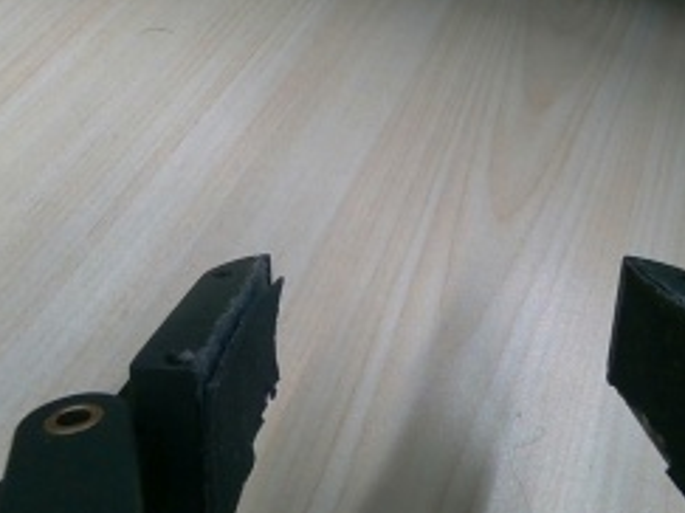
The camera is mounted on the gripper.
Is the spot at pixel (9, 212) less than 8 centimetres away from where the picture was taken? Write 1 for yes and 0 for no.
0
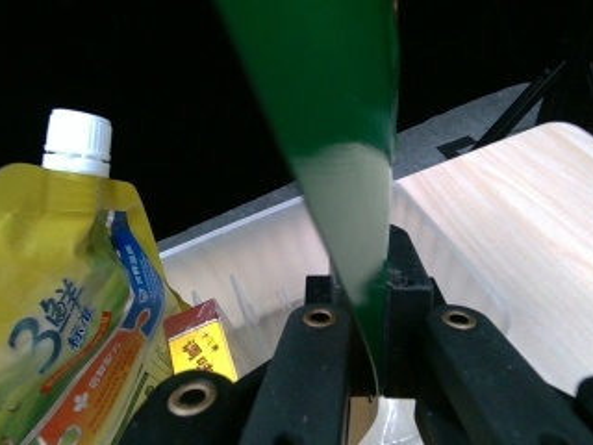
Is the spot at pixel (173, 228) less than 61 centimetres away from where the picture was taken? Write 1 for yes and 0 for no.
0
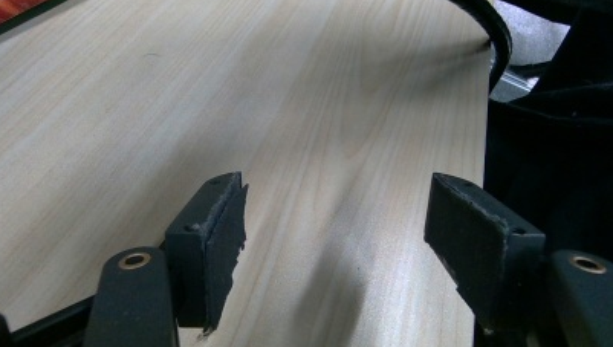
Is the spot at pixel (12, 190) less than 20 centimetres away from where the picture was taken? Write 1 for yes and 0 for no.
1
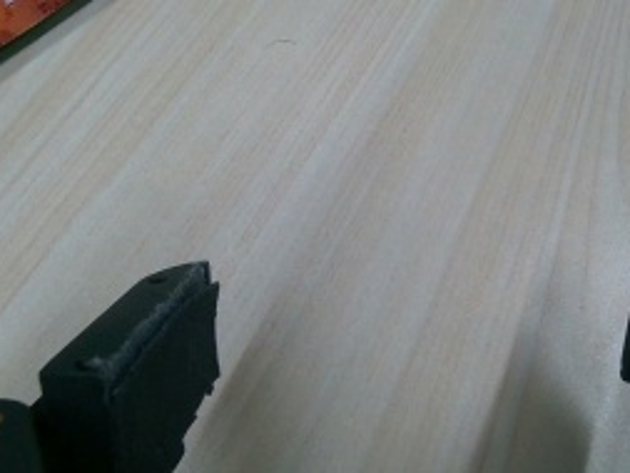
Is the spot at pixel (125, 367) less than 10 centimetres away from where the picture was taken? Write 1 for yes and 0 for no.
1
